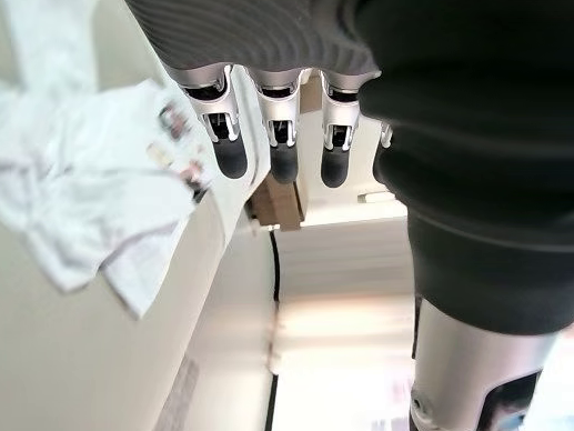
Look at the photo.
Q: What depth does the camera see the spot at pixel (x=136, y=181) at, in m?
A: Around 0.388 metres.
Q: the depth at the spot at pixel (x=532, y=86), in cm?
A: Around 4.2 centimetres.
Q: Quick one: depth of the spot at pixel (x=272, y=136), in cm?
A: Around 15.6 centimetres.
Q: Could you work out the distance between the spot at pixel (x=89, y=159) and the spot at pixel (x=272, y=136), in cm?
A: Around 28.0 centimetres.
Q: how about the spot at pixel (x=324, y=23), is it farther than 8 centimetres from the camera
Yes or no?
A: No.
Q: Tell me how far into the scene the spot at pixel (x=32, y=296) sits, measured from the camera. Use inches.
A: Around 12.4 inches.
